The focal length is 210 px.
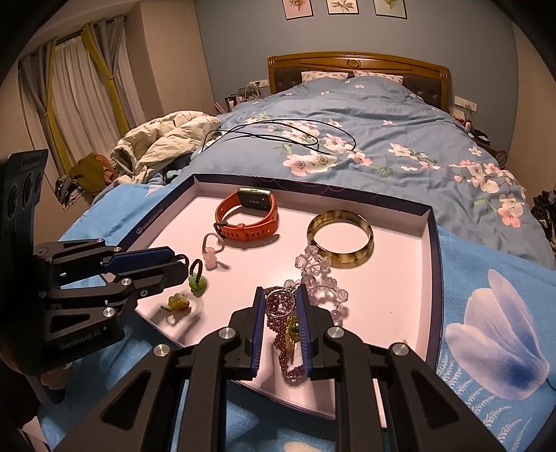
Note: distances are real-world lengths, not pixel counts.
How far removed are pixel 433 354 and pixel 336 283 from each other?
88mm

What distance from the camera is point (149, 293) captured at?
0.12 meters

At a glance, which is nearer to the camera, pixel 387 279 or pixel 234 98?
pixel 387 279

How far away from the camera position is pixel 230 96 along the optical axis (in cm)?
202.0

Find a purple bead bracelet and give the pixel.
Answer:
(285,334)

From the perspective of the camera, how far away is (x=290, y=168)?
45.5 centimetres

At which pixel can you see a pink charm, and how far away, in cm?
[213,256], 19.2 cm

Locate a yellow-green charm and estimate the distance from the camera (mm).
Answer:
(179,303), 156 mm

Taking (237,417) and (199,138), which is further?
(199,138)

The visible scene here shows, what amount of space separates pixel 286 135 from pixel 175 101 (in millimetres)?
2222

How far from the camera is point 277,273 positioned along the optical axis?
7.03 inches

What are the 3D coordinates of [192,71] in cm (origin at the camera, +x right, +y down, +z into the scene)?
(-107.4, -210.3, 185.8)

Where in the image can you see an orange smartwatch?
[248,217]

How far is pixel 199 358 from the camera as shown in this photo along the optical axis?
0.06 metres

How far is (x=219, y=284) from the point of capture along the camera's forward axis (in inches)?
6.99

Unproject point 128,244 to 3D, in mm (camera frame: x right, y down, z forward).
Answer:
(-174, 4, 201)

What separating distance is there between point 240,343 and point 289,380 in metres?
0.07

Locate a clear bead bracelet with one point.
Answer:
(321,278)

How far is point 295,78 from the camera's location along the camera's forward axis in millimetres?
1666

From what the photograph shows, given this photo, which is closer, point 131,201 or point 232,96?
point 131,201

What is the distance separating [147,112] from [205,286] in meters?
2.77

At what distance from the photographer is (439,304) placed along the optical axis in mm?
108

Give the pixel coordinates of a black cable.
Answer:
[285, 134]
